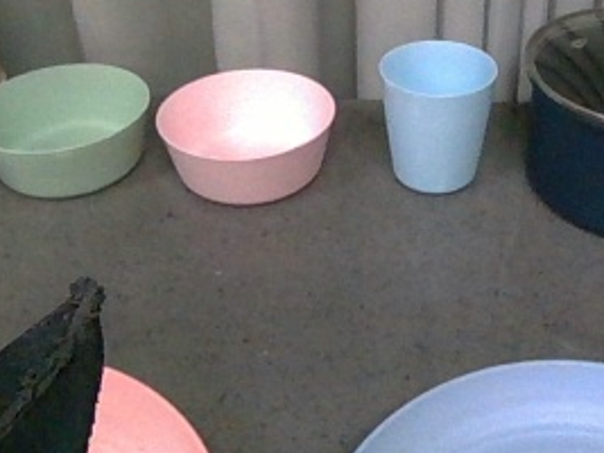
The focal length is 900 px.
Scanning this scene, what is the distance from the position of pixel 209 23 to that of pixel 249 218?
194mm

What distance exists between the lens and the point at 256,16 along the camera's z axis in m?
0.657

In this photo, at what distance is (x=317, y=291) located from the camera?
1.747 ft

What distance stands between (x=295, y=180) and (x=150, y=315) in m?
0.138

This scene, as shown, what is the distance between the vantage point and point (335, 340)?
0.499 m

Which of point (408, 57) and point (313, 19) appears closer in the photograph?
point (408, 57)

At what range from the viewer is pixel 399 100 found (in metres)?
0.565

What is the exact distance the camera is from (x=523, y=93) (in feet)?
2.237

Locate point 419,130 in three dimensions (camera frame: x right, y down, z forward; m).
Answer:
(0.076, -0.062, 0.570)

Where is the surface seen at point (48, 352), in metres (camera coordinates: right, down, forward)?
(-0.024, 0.012, 0.091)

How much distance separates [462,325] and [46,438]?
1.409ft

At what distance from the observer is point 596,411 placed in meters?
0.427

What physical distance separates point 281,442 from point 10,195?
28.6 cm

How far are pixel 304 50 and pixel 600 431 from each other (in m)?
0.379

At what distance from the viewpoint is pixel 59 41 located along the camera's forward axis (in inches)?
29.41

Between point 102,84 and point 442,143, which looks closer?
point 442,143

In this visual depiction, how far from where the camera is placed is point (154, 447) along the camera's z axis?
412 mm

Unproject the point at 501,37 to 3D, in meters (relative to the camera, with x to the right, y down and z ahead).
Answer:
(0.150, -0.143, 0.661)

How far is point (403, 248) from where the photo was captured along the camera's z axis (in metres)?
0.559

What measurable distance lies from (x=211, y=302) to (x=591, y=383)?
0.216 m
